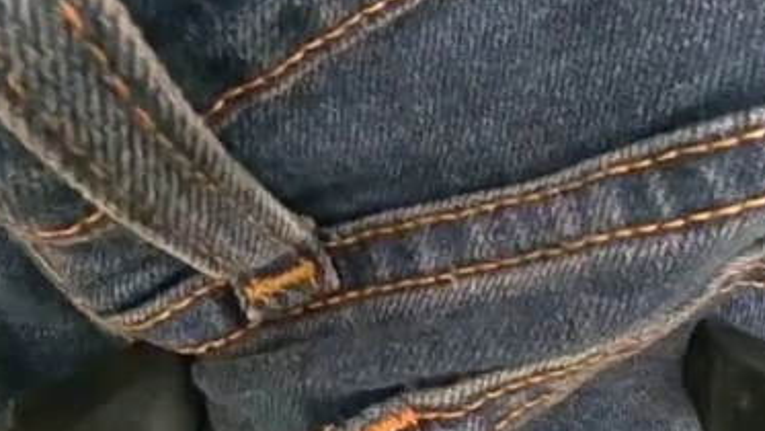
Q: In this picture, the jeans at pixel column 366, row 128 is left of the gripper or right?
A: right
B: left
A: B
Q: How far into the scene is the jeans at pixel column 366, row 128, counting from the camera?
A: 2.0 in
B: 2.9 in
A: B
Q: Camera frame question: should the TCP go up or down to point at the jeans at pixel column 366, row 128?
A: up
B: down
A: A
